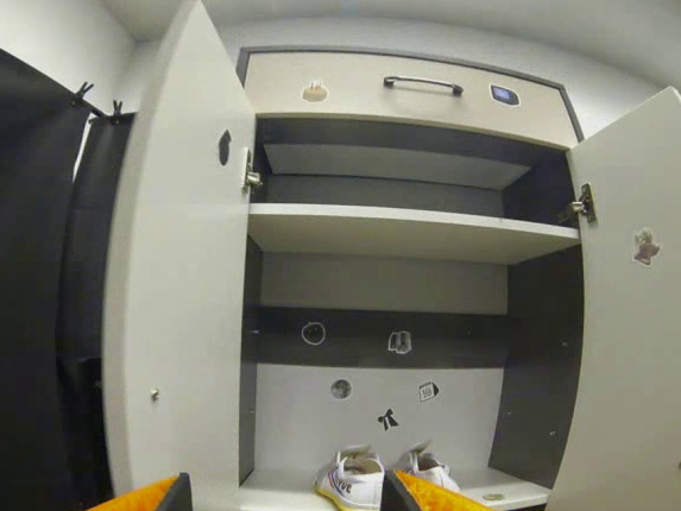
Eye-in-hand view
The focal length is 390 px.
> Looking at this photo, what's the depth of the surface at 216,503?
Roughly 27.8cm from the viewpoint.
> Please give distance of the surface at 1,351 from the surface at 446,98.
The distance is about 96.9cm.
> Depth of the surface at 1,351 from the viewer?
53.6cm from the camera.
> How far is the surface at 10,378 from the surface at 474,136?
100.7cm
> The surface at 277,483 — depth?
Depth: 48.3cm.
